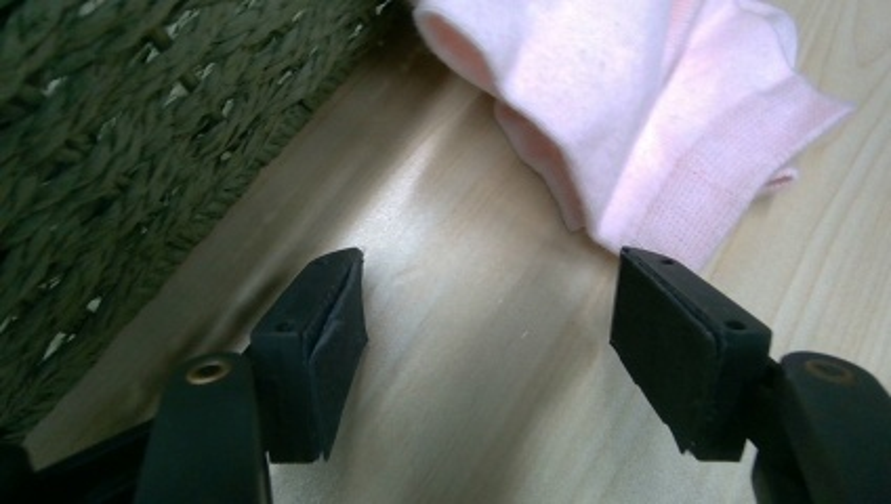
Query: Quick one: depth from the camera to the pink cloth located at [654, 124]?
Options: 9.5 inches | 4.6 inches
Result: 4.6 inches
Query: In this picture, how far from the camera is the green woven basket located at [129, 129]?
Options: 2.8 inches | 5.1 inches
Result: 2.8 inches
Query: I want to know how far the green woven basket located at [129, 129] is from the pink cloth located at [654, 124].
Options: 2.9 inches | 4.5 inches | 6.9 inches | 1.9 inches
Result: 4.5 inches
